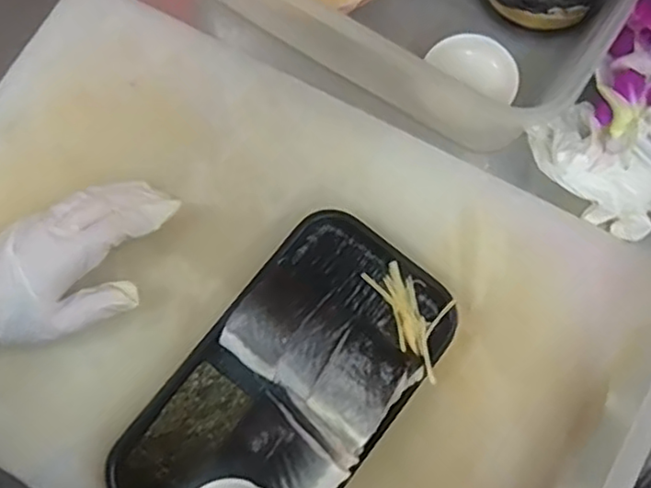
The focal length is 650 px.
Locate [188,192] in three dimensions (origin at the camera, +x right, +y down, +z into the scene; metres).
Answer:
(-0.106, -0.040, 0.502)

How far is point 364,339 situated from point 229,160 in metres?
0.179

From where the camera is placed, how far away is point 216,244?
1.613ft

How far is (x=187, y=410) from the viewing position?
44.2 cm

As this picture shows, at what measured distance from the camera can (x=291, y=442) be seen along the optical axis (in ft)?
1.383

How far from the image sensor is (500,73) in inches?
19.06

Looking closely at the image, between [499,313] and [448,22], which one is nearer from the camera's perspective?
[499,313]

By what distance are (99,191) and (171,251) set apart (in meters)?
0.067

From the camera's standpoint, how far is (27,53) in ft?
1.728

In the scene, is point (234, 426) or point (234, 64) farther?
point (234, 64)

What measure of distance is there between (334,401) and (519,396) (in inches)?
5.09

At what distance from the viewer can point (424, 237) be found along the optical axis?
1.605ft

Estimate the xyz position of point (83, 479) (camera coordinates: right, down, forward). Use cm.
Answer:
(-16.4, 15.9, 46.1)

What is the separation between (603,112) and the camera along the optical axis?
449 mm

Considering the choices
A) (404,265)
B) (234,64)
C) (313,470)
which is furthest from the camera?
(234,64)

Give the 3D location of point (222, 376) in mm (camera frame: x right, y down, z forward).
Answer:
(-69, 88, 450)

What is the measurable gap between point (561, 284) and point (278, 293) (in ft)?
0.664

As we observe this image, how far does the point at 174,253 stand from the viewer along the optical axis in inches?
19.22

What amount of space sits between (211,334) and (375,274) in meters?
0.120

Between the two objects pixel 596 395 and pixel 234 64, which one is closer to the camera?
pixel 596 395

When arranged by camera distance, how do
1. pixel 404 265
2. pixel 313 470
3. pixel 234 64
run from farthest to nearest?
pixel 234 64
pixel 404 265
pixel 313 470

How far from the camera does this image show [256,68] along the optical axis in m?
0.525

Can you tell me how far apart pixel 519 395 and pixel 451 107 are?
0.211 meters
